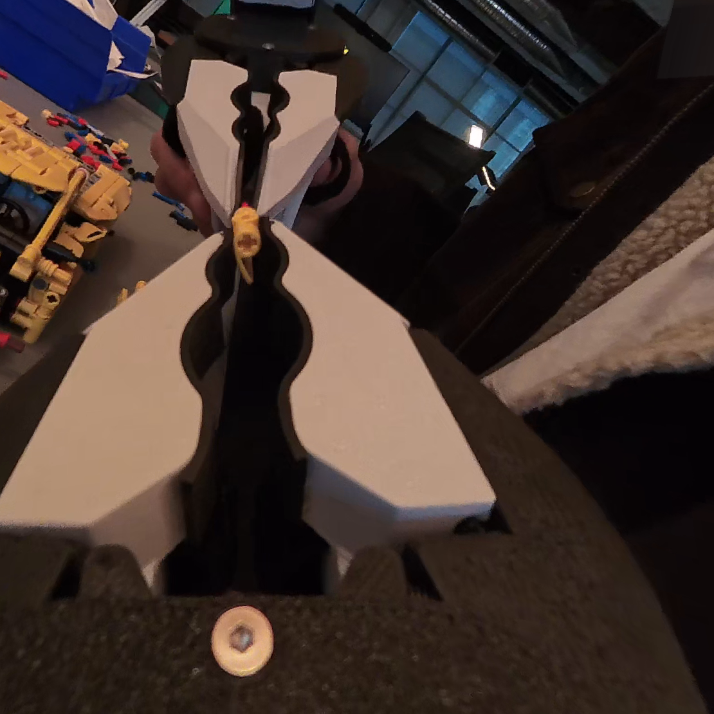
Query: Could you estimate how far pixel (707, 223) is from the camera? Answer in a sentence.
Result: From where the picture was taken, pixel (707, 223) is about 10.7 inches away.
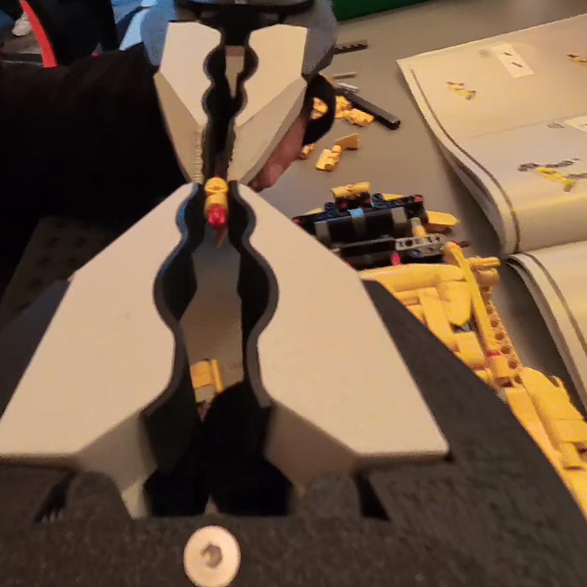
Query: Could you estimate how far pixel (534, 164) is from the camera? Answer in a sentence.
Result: From where the picture was taken, pixel (534, 164) is about 12.0 inches away.
